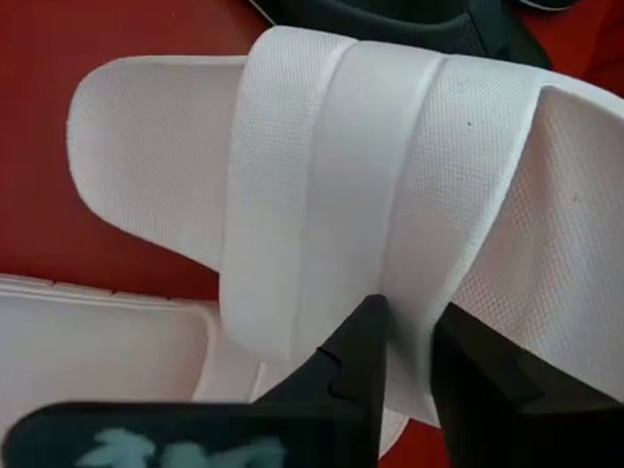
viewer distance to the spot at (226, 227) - 12.3 centimetres
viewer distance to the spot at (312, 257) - 11.5 centimetres
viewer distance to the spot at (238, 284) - 12.9 centimetres
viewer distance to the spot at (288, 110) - 10.7 centimetres
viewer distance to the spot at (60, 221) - 21.6 centimetres
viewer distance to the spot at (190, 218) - 16.4 centimetres
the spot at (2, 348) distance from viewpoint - 19.6 centimetres
